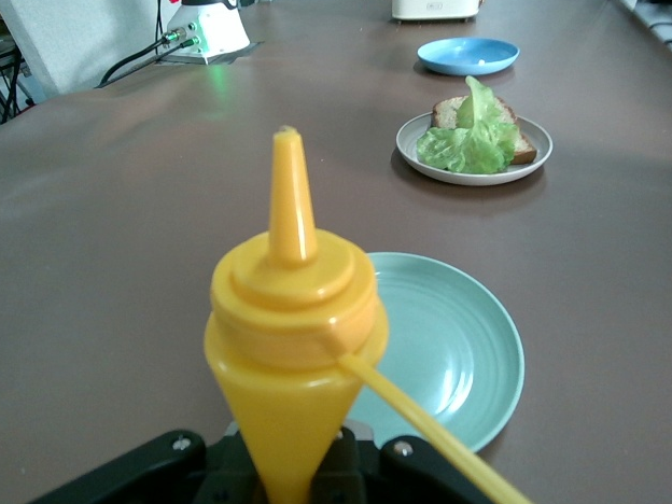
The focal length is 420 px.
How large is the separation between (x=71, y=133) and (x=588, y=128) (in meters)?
0.845

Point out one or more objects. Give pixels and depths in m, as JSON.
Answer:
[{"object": "glossy yellow squeeze bottle", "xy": [292, 348], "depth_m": 0.083}]

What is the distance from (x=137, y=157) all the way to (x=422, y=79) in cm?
53.7

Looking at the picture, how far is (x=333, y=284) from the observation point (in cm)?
8.7

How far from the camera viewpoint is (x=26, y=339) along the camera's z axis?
0.375 metres

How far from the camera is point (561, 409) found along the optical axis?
0.291m

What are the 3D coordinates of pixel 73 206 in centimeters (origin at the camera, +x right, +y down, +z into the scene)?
(-34.3, -6.0, 54.3)

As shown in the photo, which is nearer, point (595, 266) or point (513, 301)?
point (513, 301)

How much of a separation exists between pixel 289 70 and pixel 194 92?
20.7 cm

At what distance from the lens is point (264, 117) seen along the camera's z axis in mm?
717

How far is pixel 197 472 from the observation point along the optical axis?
10.6cm

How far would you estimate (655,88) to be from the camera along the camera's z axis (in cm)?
69.7

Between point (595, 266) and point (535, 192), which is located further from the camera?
point (535, 192)

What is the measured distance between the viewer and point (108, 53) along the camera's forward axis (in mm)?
1084

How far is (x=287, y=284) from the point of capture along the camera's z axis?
8.6 cm

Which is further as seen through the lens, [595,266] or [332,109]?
[332,109]

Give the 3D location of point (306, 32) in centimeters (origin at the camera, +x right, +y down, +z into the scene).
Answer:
(-8.1, -59.9, 113.3)

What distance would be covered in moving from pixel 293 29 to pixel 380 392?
1.280 m
